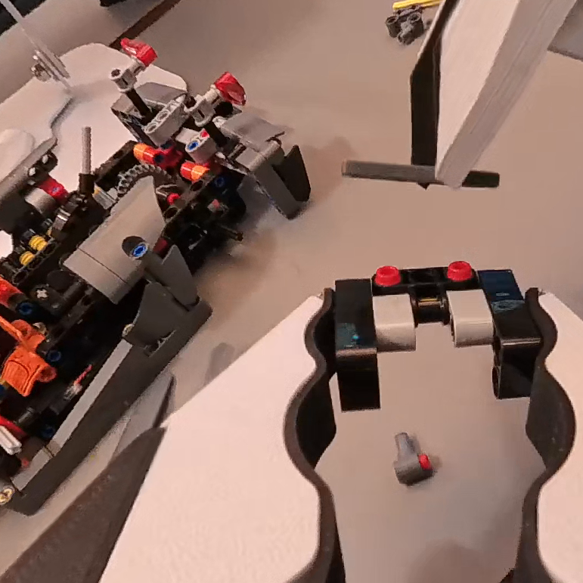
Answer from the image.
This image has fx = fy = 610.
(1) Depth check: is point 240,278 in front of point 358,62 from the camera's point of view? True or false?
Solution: true
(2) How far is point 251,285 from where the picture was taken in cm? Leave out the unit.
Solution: 26.8
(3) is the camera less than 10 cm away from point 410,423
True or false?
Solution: false
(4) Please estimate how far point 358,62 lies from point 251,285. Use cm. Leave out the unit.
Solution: 14.6
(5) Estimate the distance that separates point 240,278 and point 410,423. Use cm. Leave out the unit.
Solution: 11.1
